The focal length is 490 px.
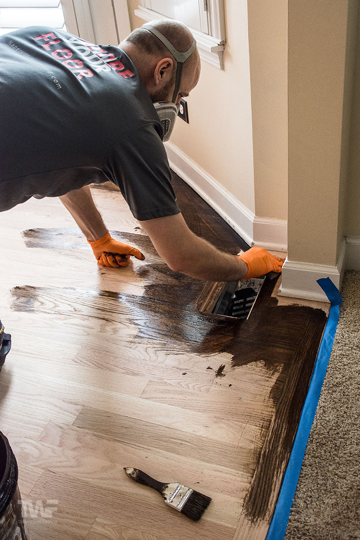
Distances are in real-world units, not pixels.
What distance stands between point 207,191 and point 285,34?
94 cm

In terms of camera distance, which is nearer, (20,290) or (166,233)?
(166,233)

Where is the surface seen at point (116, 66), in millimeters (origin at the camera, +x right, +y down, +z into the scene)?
(-182, -584, 1399)

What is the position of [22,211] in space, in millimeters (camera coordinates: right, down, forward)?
(-807, -300, 2508)

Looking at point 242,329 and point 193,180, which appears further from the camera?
point 193,180

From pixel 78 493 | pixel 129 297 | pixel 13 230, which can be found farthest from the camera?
pixel 13 230

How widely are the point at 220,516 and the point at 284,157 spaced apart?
3.91 ft

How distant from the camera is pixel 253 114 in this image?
173 centimetres

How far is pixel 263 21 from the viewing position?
60.7 inches

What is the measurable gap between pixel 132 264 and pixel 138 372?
623mm

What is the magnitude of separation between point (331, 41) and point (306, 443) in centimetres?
105

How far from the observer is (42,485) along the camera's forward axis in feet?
4.26

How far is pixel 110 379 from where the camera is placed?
1.57 meters

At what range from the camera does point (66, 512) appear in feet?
4.04

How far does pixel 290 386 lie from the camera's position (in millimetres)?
1453

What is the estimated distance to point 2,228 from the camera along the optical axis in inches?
93.7

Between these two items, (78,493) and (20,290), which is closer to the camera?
(78,493)

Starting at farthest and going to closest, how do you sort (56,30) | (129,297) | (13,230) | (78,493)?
(13,230) > (129,297) > (56,30) > (78,493)

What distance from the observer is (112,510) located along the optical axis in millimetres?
1224

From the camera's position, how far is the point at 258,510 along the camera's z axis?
1.18m

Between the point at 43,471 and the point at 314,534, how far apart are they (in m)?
0.71

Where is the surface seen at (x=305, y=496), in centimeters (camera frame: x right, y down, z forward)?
(30, 55, 119)

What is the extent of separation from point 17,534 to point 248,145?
1.44 m
